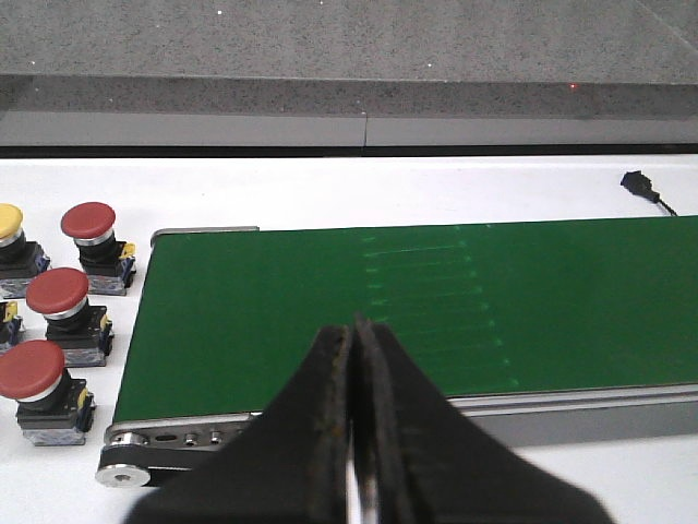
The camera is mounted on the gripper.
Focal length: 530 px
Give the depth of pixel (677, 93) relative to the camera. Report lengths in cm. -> 57 centimetres
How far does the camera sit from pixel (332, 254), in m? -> 0.40 metres
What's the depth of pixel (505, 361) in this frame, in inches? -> 13 inches
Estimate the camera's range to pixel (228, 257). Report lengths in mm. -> 392 millimetres
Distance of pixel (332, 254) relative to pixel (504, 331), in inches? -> 5 inches
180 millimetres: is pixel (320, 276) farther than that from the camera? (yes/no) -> yes
